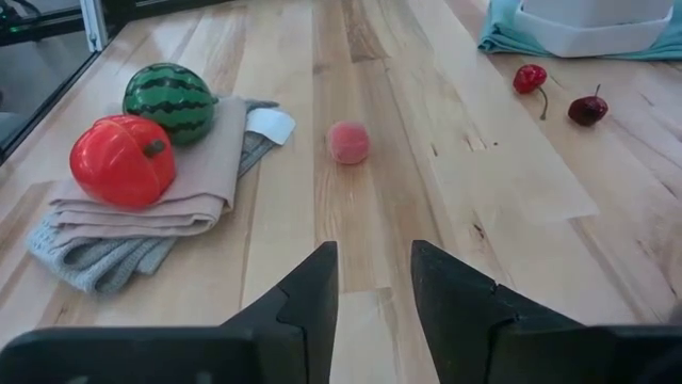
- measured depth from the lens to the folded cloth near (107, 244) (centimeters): 22
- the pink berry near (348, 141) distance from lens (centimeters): 25
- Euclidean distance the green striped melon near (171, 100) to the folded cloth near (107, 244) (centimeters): 10
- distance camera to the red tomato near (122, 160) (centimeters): 20
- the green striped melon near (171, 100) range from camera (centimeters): 24
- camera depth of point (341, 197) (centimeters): 24
